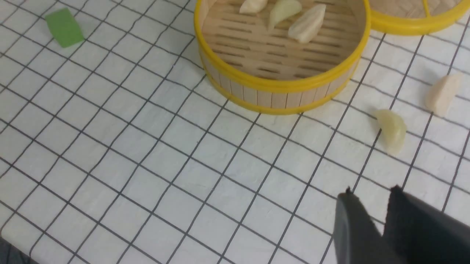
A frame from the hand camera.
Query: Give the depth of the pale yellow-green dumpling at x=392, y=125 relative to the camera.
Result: Relative to the camera, the pale yellow-green dumpling at x=392, y=125 sits at a depth of 403 millimeters.
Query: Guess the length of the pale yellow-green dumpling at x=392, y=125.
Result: The estimate for the length of the pale yellow-green dumpling at x=392, y=125 is 54 millimeters.
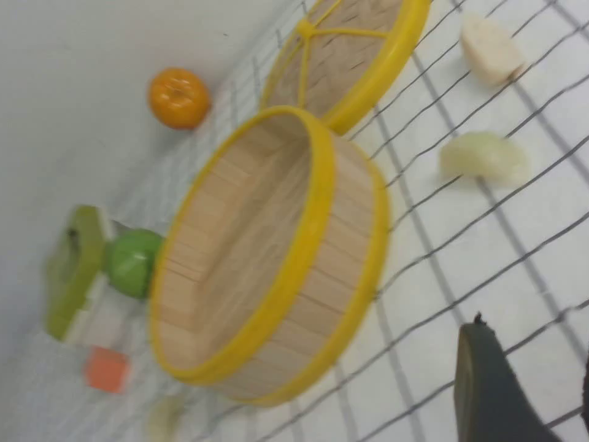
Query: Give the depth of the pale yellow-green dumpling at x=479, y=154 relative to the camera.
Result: Relative to the camera, the pale yellow-green dumpling at x=479, y=154 sits at a depth of 316 millimeters.
